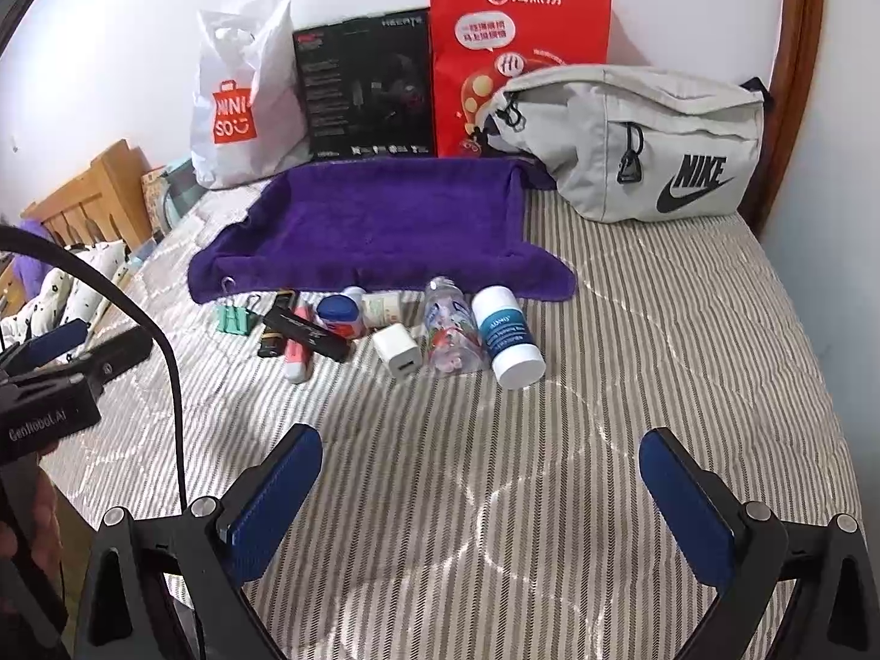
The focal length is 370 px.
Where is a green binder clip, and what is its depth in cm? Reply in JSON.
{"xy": [235, 321], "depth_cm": 30.2}
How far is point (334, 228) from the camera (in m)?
0.401
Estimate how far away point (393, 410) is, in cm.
25.7
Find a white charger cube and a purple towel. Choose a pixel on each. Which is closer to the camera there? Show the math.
White charger cube: at (398, 357), depth ~ 26.4 cm
Purple towel: at (383, 218), depth ~ 41.1 cm
Comparison: 26.4 < 41.1
Closer to the camera: white charger cube
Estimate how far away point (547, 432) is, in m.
0.244
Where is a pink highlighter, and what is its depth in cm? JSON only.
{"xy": [296, 354], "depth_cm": 27.8}
